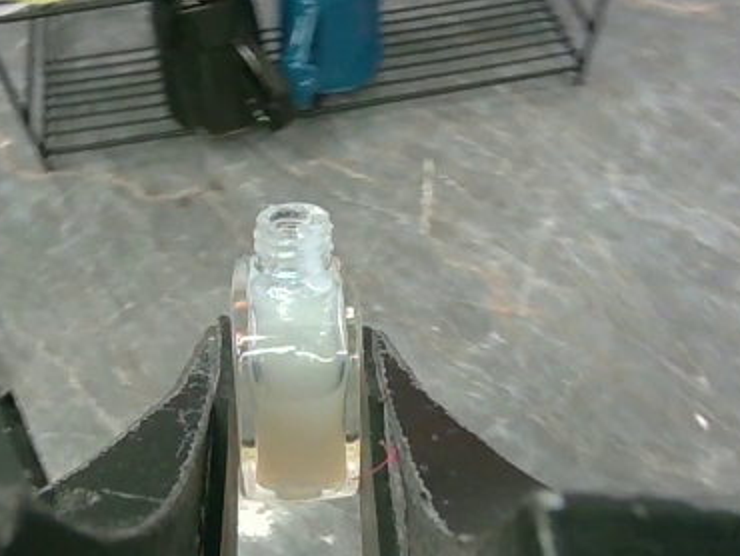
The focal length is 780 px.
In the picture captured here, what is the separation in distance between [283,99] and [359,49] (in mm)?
81

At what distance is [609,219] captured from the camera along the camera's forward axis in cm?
56.5

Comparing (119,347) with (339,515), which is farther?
(119,347)

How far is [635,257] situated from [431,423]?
1.592 ft

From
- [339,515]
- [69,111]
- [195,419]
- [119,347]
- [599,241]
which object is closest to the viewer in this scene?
[195,419]

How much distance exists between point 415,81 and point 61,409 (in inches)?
14.36

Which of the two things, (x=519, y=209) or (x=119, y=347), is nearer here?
(x=119, y=347)

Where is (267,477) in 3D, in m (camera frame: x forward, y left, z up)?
(0.131, 0.017, -0.033)

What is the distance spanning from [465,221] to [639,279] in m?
0.123

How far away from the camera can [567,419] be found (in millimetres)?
486

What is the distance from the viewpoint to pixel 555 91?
0.630m

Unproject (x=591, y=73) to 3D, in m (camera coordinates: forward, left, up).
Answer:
(0.642, -0.179, 0.167)

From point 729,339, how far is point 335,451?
1.495ft

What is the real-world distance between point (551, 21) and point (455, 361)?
1.097ft

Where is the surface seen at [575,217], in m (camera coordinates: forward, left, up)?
(0.565, -0.145, 0.044)

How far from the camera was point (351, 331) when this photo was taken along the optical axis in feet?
0.405

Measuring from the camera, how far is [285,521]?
449 millimetres

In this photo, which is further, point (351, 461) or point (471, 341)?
point (471, 341)

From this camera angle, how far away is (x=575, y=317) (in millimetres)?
522

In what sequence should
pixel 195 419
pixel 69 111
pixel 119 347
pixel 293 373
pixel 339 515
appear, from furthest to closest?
pixel 69 111 > pixel 119 347 > pixel 339 515 > pixel 293 373 > pixel 195 419

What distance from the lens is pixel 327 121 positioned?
1.997 ft

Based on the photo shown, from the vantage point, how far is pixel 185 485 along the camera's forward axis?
0.080 m

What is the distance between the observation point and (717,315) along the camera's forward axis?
526mm
